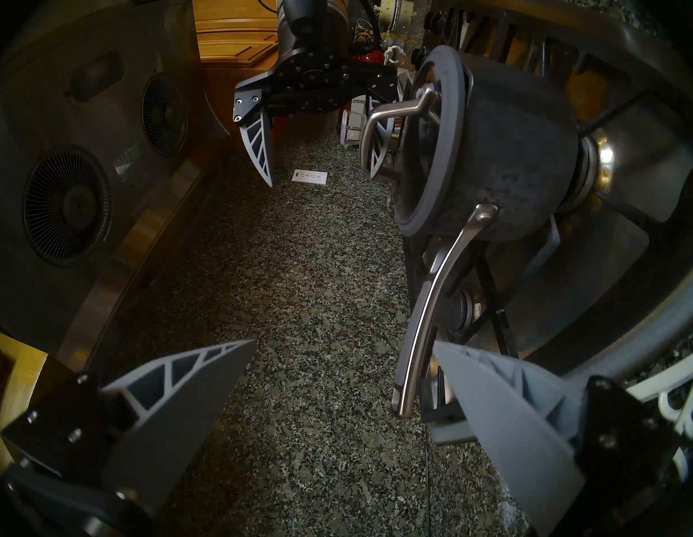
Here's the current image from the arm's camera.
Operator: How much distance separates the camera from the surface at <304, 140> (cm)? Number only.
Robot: 106.4
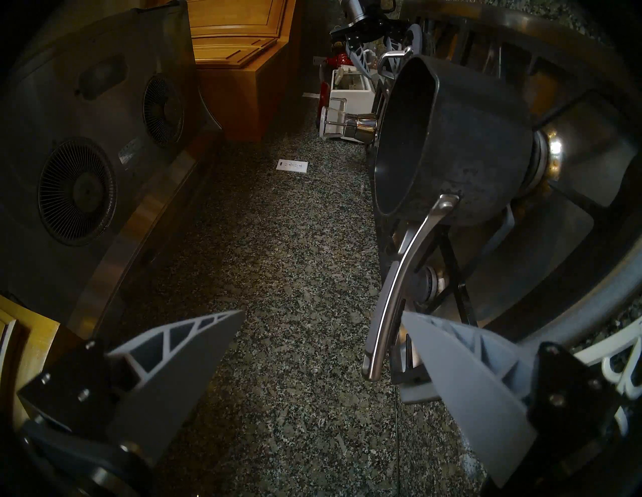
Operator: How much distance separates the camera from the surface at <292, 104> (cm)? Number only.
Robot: 129.9
